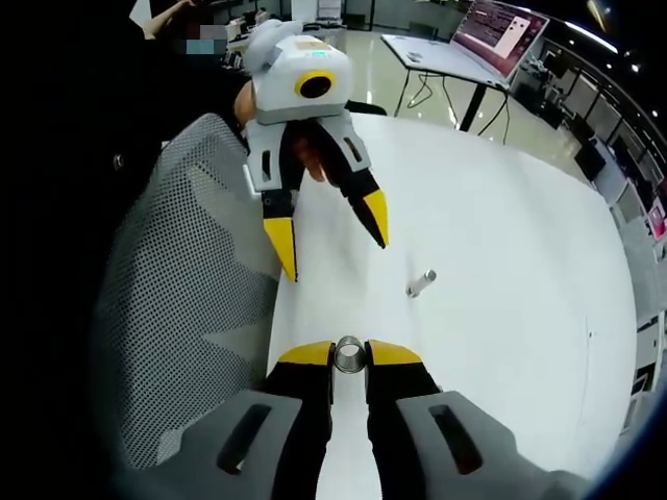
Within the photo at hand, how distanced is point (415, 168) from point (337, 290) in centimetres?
24.5

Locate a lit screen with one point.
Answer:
(500,29)

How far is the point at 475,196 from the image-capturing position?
12.76 inches

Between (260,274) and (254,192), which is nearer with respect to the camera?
(254,192)

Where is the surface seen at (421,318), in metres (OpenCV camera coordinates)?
(0.092, 0.082, 0.234)

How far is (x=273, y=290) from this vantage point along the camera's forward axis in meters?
0.28

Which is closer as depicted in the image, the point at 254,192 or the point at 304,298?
the point at 254,192

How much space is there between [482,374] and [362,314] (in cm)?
17.5

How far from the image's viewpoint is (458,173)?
0.35m

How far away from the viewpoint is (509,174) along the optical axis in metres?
0.36

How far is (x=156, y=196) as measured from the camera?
0.433 feet

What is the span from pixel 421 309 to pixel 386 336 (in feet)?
0.17

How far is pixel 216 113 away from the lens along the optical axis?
0.16 m

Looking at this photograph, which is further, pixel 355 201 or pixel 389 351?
pixel 355 201

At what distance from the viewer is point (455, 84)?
187.2cm

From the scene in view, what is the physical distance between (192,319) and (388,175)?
1.077 feet

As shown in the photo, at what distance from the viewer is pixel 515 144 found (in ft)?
5.28

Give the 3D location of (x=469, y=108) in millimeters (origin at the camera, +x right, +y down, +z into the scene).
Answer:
(457, -496, 580)
